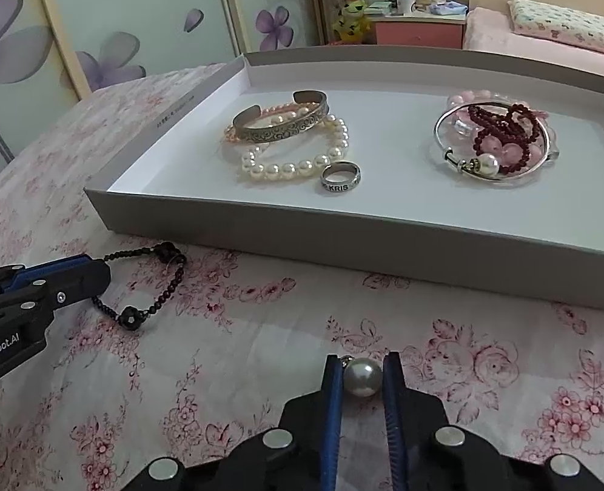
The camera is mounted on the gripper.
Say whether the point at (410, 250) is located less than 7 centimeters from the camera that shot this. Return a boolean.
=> False
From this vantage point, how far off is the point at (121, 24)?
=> 92.0 centimeters.
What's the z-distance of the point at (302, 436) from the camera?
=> 7.4 centimeters.
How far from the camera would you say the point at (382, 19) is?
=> 159.5 centimeters.
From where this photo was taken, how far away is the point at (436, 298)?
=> 14.0 centimeters.
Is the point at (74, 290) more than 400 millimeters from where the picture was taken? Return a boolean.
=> False
